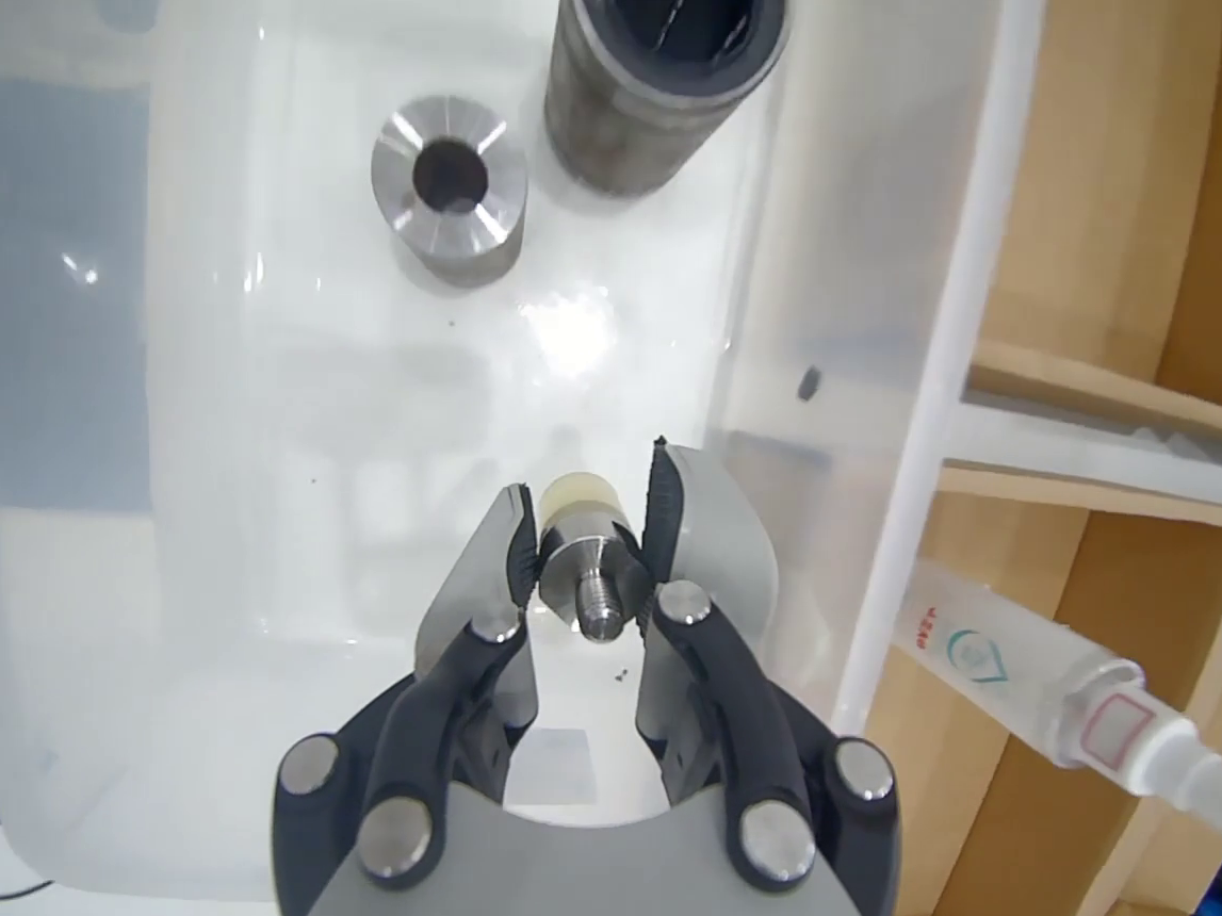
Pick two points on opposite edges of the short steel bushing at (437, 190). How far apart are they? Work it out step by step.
Real span ≈ 3.7 cm
Edge pixels: (373, 190), (526, 190)
Apparent span = 526 - 373 = 153 px
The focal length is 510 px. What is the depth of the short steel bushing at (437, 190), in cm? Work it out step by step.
Depth = focal length · real span / apparent span = 510 · 3.7 / 153 = 12.3 cm
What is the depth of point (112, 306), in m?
0.158
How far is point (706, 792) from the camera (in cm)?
6.3
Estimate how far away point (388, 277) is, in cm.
17.2
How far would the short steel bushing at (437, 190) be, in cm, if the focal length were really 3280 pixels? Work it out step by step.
Depth = focal length · real span / apparent span = 3280 · 3.7 / 153 = 79.3 cm
